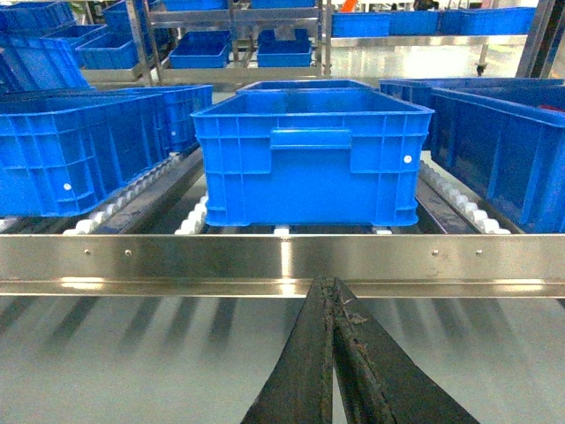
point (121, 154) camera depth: 68.6 cm.
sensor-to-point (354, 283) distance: 47.7 cm.
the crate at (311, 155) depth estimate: 46.2 cm.
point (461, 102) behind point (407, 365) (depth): 60.5 cm.
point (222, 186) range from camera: 49.8 cm.
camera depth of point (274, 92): 84.3 cm.
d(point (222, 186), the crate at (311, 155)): 13.5 cm.
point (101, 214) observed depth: 60.9 cm.
